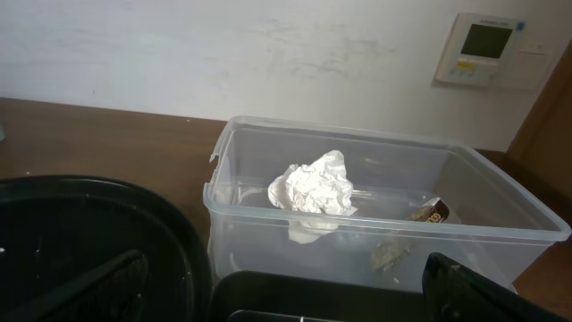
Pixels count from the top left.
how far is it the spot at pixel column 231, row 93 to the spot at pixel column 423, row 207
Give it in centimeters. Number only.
41.1

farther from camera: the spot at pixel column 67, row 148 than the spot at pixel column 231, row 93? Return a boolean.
False

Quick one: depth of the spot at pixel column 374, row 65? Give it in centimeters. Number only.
56.6

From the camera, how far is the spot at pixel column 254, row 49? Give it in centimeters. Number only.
55.0

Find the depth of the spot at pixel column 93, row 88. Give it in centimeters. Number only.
58.1

